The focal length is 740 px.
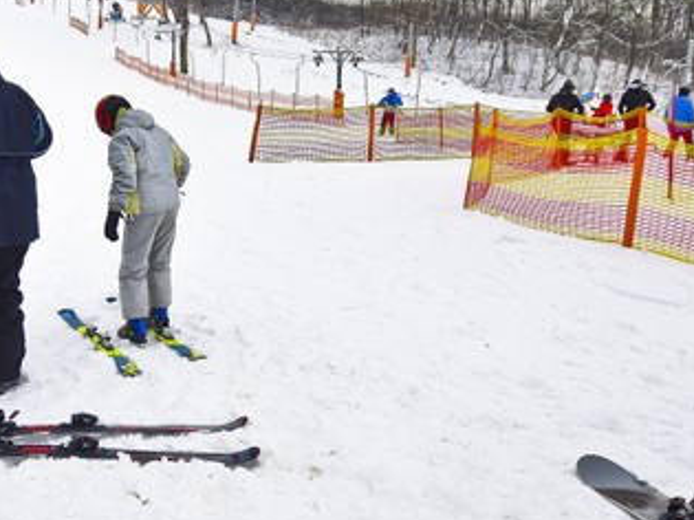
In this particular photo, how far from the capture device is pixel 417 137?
62.1ft

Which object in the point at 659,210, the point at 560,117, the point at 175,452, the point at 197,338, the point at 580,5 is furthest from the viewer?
the point at 580,5

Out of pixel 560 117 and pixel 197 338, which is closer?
pixel 197 338

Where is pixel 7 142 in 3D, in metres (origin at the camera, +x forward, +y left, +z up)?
(3.81, 1.91, 0.66)

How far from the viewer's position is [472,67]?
177ft

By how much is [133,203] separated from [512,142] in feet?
26.6

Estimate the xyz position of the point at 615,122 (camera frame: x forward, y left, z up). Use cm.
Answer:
(1676, -532, 291)

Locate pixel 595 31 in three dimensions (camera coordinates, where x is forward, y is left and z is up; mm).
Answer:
(50817, -15116, 14679)

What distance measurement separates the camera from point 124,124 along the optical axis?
15.9ft

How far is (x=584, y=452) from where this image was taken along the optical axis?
4.08 metres

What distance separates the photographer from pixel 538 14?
185ft

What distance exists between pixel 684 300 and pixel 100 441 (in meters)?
5.54

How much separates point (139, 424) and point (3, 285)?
1.14 m

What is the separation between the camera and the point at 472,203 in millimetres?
11431

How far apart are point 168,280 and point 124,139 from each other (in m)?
1.04

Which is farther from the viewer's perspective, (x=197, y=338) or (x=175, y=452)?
(x=197, y=338)

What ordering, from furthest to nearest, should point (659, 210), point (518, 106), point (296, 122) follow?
1. point (518, 106)
2. point (296, 122)
3. point (659, 210)

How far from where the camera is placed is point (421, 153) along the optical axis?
18.3 m

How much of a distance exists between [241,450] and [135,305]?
1805 mm

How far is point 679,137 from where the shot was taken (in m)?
15.3

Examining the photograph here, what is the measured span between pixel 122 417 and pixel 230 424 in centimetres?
62

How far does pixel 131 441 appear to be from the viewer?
11.8 ft

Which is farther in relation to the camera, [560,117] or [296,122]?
[296,122]
